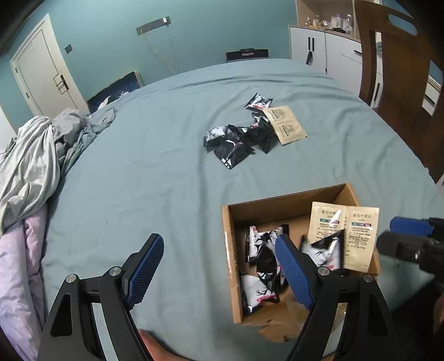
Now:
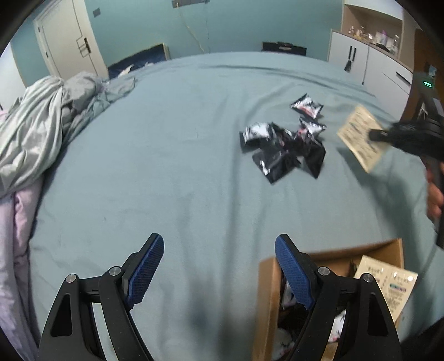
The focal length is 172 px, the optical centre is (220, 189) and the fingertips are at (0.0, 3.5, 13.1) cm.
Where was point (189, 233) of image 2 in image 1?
[172, 217]
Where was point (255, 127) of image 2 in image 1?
[214, 130]
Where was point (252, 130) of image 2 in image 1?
[211, 133]
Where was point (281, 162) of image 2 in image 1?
[236, 151]
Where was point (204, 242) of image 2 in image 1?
[183, 220]
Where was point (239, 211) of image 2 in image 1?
[207, 193]
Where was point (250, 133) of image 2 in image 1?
[210, 135]
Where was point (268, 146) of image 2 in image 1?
[226, 142]
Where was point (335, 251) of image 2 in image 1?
[283, 197]
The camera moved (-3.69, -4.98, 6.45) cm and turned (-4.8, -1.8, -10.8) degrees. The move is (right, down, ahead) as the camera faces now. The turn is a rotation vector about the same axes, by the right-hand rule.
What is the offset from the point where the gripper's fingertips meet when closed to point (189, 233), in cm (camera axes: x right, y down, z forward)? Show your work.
In image 1: (172, 217)
Lens distortion: small
Without the rotation = (172, 217) rotated by (4.8, 1.8, 10.8) degrees = (175, 193)
Shift in y = 193 - 233 = -40 px
Pixels from centre = 193 - 189 = 4 px
Depth = (focal length * move down - pixels from centre * move ahead) / shift = (172 * (-4.98) - 4 * 6.45) / (-40) = (-856.56 - 25.8) / (-40) = -882.36 / (-40) = 22.1 cm
Right of the camera ~ -4.0 cm
Down from the camera ~ 5.9 cm
From the fingertips = (right, down, depth) - fingertips = (-4.0, 5.9, 22.1) - (0.0, 3.5, 13.1) = (-4.0, 2.4, 9.0) cm
Between the fingers? no
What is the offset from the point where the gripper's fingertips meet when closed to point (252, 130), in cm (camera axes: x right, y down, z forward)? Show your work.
In image 1: (211, 133)
Lens distortion: too large to triangulate
Depth ~ 27.5 cm
Right of the camera ~ 5.4 cm
Down from the camera ~ -10.0 cm
From the fingertips = (right, down, depth) - fingertips = (5.4, -10.0, 27.5) - (0.0, 3.5, 13.1) = (5.4, -13.5, 14.4) cm
Between the fingers? no
